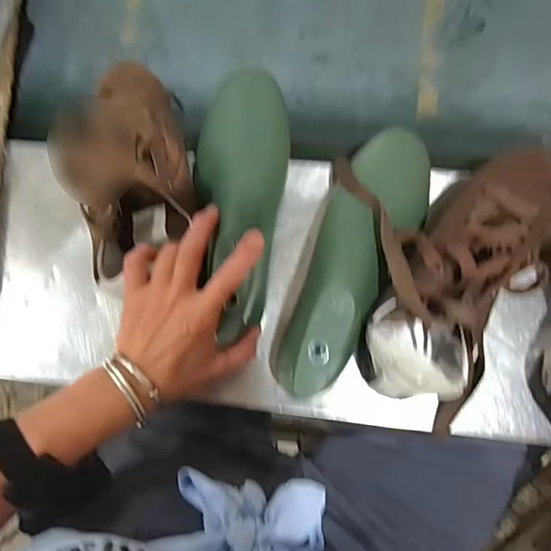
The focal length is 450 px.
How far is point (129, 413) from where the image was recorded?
1.047 feet

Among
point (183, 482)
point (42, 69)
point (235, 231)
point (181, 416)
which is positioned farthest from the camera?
point (42, 69)

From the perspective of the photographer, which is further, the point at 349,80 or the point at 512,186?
the point at 349,80

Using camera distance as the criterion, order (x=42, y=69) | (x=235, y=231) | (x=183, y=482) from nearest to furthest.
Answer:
(x=183, y=482) → (x=235, y=231) → (x=42, y=69)

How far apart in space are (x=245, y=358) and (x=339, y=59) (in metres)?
0.330

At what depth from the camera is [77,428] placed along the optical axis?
29.8 cm

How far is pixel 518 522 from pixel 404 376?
0.896 m

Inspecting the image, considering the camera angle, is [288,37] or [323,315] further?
[288,37]

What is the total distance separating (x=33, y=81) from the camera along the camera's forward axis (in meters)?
0.477

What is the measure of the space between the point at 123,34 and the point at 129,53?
0.024m

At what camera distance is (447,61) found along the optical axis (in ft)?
1.585

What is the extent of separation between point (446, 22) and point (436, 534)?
496mm

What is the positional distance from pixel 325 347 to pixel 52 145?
0.319 m

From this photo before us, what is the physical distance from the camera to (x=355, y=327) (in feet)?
1.200

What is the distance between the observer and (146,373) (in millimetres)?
325

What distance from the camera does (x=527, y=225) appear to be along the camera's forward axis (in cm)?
37.3

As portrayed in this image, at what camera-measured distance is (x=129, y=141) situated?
39.3cm

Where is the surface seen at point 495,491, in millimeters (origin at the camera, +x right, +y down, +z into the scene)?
(204, 205, 425)

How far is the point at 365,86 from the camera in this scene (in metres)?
0.485

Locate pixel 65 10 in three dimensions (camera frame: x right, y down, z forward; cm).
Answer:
(-23.5, -29.1, 49.7)

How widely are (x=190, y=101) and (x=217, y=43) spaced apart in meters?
0.073

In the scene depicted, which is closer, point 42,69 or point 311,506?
point 311,506

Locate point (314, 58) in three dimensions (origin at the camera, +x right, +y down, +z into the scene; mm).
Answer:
(38, -225, 489)
